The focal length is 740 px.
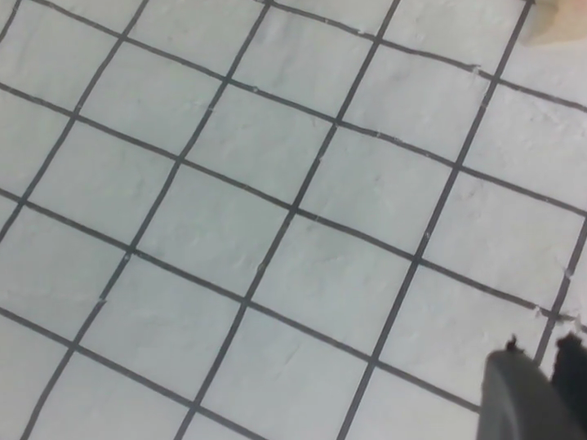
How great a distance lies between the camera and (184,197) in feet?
0.92

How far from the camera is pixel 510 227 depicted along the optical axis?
273 millimetres

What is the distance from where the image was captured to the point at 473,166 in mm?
283

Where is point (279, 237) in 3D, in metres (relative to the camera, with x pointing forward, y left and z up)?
(0.274, 0.005, -0.006)

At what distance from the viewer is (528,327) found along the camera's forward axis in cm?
25.9

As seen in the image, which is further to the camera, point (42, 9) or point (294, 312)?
point (42, 9)

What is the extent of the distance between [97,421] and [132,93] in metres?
0.13

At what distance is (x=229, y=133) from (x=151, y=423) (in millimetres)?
114

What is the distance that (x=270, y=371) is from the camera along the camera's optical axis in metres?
0.26

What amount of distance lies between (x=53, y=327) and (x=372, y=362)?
4.52 inches

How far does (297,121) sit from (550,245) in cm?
10.4

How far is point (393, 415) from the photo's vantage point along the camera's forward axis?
24.9cm

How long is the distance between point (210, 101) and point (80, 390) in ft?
0.40

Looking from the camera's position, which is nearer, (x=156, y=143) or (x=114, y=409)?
(x=114, y=409)

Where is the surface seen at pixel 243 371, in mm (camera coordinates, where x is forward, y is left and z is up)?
(256, 17, -53)

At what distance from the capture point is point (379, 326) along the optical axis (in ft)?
0.85

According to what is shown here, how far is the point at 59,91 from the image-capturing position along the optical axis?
30.1 centimetres

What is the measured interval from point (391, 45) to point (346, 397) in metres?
0.14

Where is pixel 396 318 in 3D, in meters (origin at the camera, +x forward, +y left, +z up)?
(0.261, -0.036, -0.035)

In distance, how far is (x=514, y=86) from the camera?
29.5 cm
